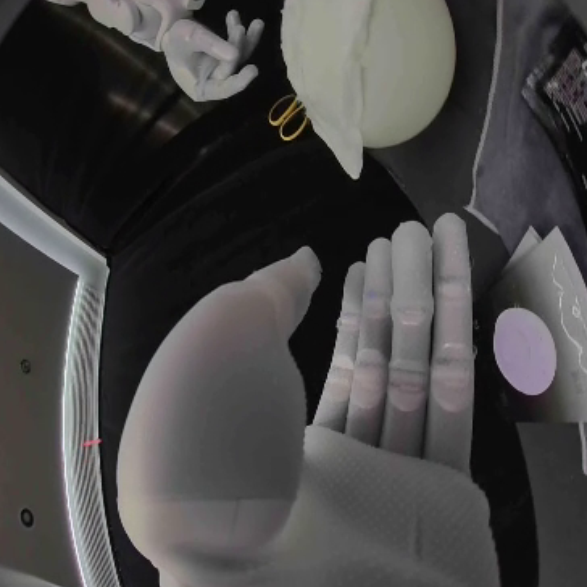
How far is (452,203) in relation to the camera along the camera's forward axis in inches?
8.92

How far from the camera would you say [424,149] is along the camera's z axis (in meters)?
0.236

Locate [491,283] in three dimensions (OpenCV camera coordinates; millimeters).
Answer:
(234, -18, 196)

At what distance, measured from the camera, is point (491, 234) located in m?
0.177

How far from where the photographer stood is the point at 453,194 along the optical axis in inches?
8.57

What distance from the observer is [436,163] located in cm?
22.7

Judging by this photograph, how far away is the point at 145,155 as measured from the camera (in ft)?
3.096

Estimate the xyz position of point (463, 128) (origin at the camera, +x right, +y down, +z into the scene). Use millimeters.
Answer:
(171, -143, 162)

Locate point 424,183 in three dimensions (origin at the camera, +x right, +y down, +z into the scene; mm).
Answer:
(182, -130, 263)

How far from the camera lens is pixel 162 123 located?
2.893ft

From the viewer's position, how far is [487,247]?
0.613ft

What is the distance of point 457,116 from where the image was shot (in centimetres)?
16.4
